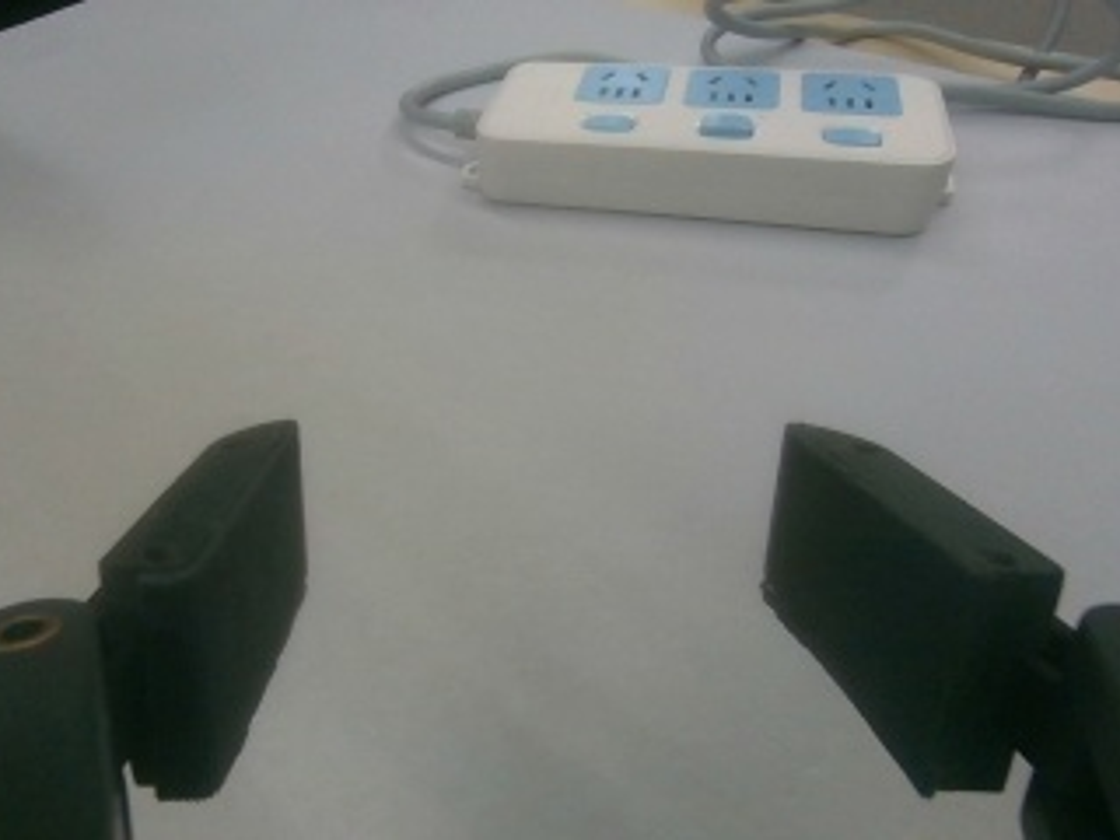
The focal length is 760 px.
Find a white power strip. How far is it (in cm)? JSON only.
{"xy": [743, 145], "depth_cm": 26.4}
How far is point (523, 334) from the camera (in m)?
0.249
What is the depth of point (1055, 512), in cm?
18.7
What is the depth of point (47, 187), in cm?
34.9
